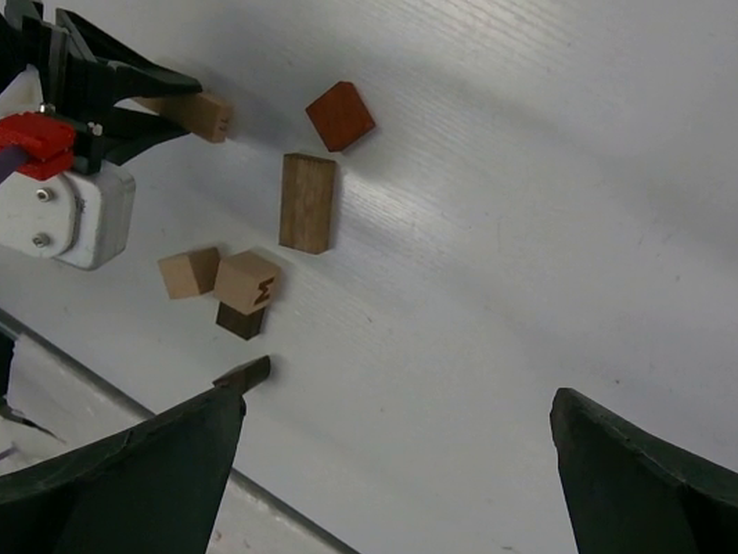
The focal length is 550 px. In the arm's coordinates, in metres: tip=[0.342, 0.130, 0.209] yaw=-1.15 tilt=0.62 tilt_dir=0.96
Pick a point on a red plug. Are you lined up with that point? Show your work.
Red plug: at (45, 137)
Spot straight below the gripper: (522, 253)
Offset right in the image ≈ -0.139 m
Offset up in the image ≈ 0.067 m
Image right, in the arm's axes = (cos(yaw), sin(yaw)) = (cos(-1.15), sin(-1.15)) = (0.408, -0.913)
Image up, in the arm's axes = (-sin(yaw), cos(yaw)) = (0.913, 0.408)
Move = offset right × image right + offset up × image up = -0.139 × (0.408, -0.913) + 0.067 × (0.913, 0.408) = (0.004, 0.154) m
Goal = tip + move = (0.342, 0.130) + (0.004, 0.154) = (0.346, 0.284) m
Length of the move = √(0.004² + 0.154²) = 0.154 m
Lined up (within 0.02 m)? 0.154 ≥ 0.02, so no
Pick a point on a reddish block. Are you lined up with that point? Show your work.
Reddish block: at (339, 117)
Spot straight below the gripper: (522, 253)
Offset right in the image ≈ -0.109 m
Offset up in the image ≈ 0.076 m
Image right, in the arm's axes = (cos(yaw), sin(yaw)) = (cos(-1.15), sin(-1.15)) = (0.408, -0.913)
Image up, in the arm's axes = (-sin(yaw), cos(yaw)) = (0.913, 0.408)
Move = offset right × image right + offset up × image up = -0.109 × (0.408, -0.913) + 0.076 × (0.913, 0.408) = (0.025, 0.131) m
Goal = tip + move = (0.342, 0.130) + (0.025, 0.131) = (0.367, 0.261) m
Length of the move = √(0.025² + 0.131²) = 0.133 m
Lined up (within 0.02 m)? 0.133 ≥ 0.02, so no
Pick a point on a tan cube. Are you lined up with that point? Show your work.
Tan cube: at (247, 277)
Spot straight below the gripper: (522, 253)
Offset right in the image ≈ -0.178 m
Offset up in the image ≈ -0.024 m
Image right, in the arm's axes = (cos(yaw), sin(yaw)) = (cos(-1.15), sin(-1.15)) = (0.408, -0.913)
Image up, in the arm's axes = (-sin(yaw), cos(yaw)) = (0.913, 0.408)
Move = offset right × image right + offset up × image up = -0.178 × (0.408, -0.913) + (-0.024) × (0.913, 0.408) = (-0.095, 0.153) m
Goal = tip + move = (0.342, 0.130) + (-0.095, 0.153) = (0.247, 0.283) m
Length of the move = √((-0.095)² + 0.153²) = 0.180 m
Lined up (within 0.02 m)? 0.180 ≥ 0.02, so no
